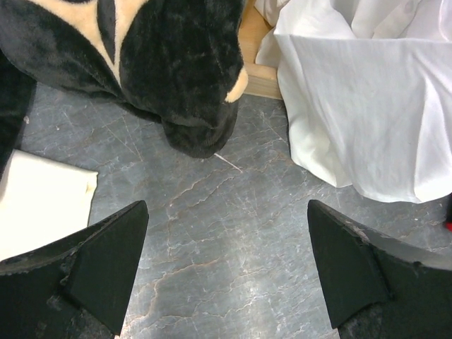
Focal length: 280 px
Report the distance the cream cloth at (46, 194) lies ahead of the fingertips along the gripper's heading.
A. 6 centimeters
B. 9 centimeters
B
right shift needed to reach the cream cloth at (46, 194)?
A. No
B. Yes
A
